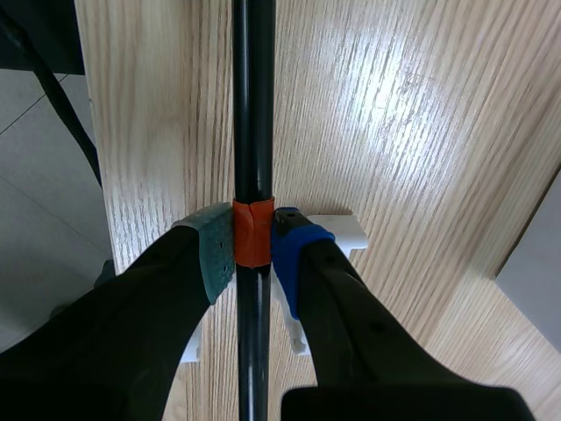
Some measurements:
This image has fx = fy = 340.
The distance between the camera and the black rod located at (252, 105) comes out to 10 centimeters.
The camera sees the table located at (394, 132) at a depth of 15 centimeters.
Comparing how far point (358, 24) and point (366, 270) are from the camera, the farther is point (366, 270).
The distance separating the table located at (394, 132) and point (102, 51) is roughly 12 centimeters.
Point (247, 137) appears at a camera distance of 10 centimeters.
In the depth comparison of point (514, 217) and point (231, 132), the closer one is point (231, 132).
